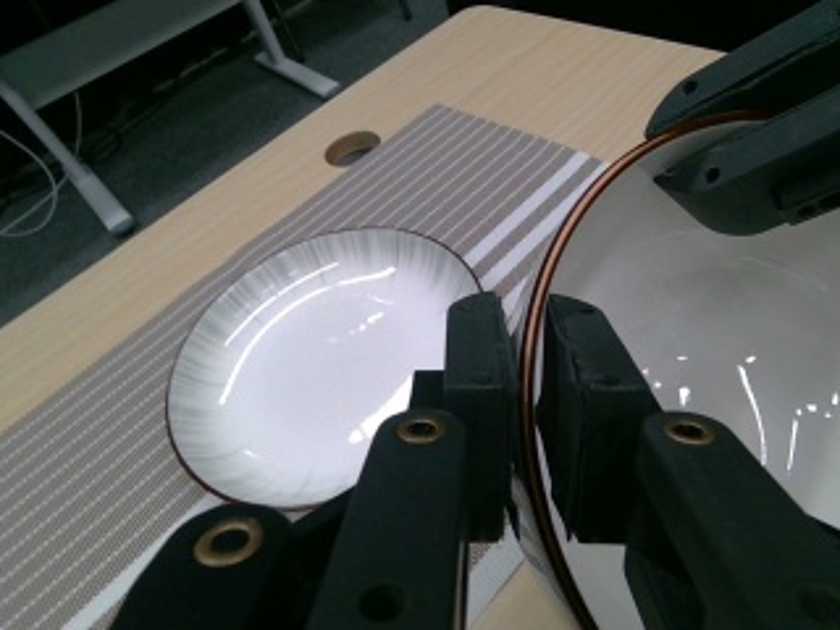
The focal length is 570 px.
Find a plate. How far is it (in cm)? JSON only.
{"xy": [308, 347], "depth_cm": 34.4}
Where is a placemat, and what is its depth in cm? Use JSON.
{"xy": [64, 505], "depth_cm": 31.6}
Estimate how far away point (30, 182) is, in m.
1.872
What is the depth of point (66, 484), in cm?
32.4
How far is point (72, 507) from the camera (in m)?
0.314
